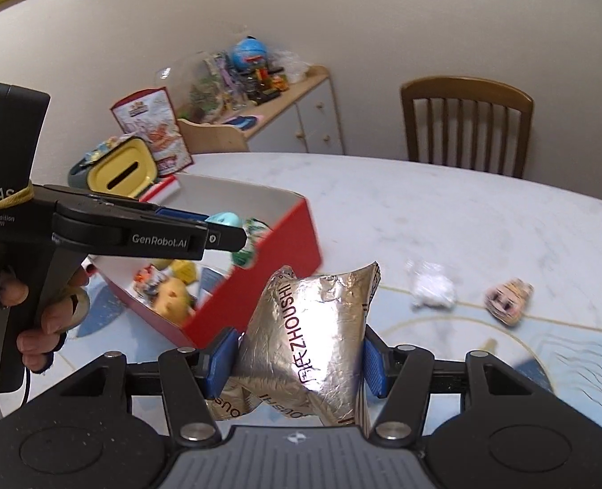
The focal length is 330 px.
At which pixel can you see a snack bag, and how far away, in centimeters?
(152,121), 70.5 centimeters

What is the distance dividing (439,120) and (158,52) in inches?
37.49

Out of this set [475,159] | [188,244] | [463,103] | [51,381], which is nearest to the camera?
[188,244]

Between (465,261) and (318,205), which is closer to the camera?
(465,261)

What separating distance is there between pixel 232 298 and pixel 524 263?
367 millimetres

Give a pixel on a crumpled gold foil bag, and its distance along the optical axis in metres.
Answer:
[313, 326], 0.117 metres

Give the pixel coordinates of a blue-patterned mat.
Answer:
(590, 357)

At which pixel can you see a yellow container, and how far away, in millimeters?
[125, 174], 681 millimeters

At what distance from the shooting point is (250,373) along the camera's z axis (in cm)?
11.5

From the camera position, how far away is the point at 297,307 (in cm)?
12.3

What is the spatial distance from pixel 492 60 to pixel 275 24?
0.808m

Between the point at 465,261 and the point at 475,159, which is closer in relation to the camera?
the point at 465,261

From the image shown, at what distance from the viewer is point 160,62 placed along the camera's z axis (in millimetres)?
875

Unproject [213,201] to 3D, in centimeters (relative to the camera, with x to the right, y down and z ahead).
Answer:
(-13.9, -6.8, 51.6)

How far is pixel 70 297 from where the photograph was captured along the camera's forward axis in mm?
173

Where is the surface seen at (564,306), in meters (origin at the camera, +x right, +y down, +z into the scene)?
(0.320, 0.072, 0.307)

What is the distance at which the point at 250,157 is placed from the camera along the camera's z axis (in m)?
0.758

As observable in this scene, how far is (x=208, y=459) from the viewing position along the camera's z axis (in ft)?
0.153

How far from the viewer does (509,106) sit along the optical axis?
2.693ft

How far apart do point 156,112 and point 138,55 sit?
311 mm

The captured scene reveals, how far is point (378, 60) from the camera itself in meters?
1.049
